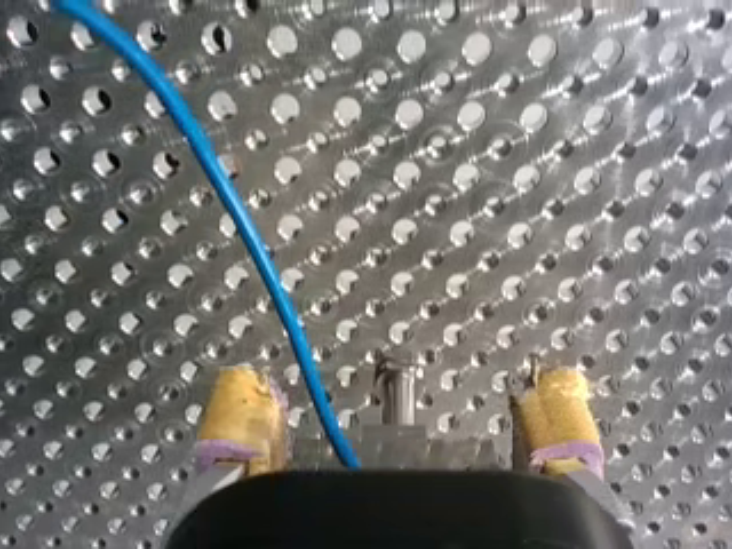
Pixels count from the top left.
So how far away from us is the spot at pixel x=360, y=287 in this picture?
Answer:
0.248m.
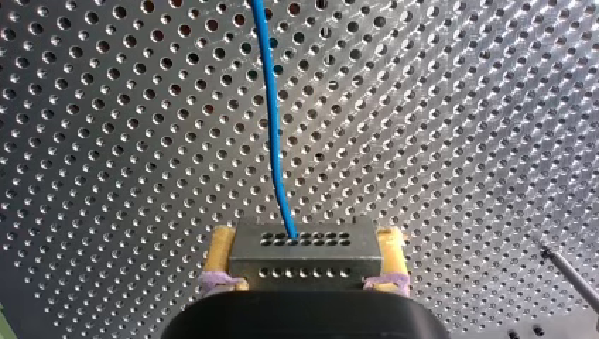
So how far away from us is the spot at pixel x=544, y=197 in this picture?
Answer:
0.402m.
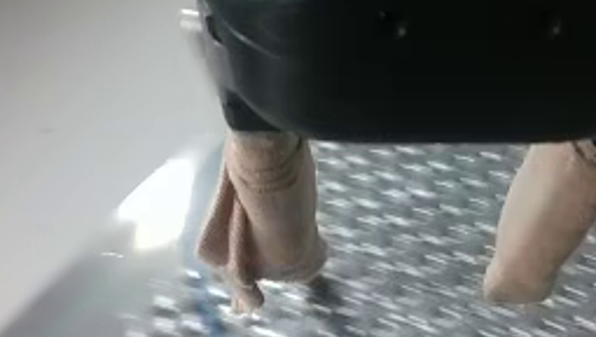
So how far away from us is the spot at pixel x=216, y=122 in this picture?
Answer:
0.415m.
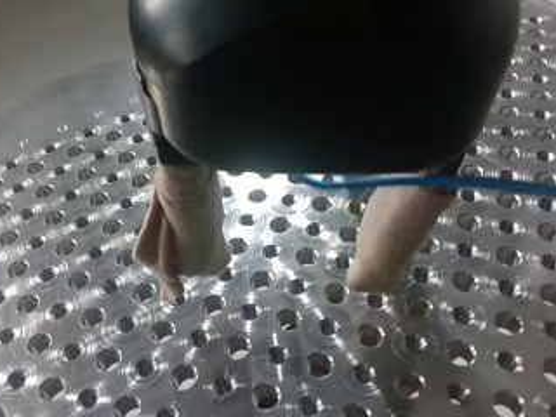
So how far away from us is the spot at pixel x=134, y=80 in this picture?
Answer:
0.300m.
